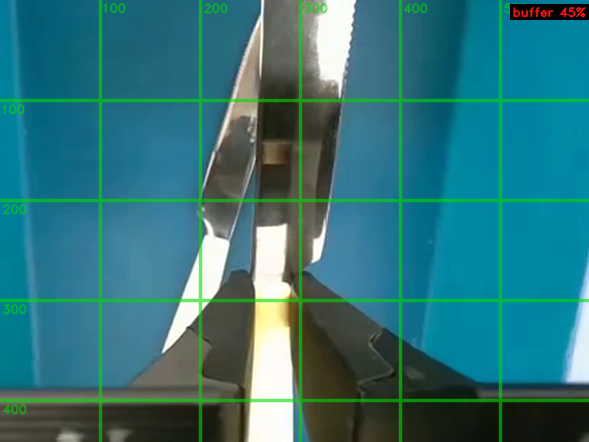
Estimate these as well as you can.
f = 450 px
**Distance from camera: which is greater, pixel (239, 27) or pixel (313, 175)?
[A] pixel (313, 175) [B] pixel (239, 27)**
B

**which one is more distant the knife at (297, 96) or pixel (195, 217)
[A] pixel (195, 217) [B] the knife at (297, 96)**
A

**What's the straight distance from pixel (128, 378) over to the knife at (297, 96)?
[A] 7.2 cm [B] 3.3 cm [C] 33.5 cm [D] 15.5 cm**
D

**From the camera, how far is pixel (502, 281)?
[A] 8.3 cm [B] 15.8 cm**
B

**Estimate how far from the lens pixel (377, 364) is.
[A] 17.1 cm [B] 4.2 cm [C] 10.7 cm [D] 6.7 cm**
D

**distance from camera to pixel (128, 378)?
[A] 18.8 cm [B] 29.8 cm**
A

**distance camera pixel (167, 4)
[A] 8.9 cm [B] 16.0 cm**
B

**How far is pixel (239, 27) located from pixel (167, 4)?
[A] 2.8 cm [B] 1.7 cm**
A

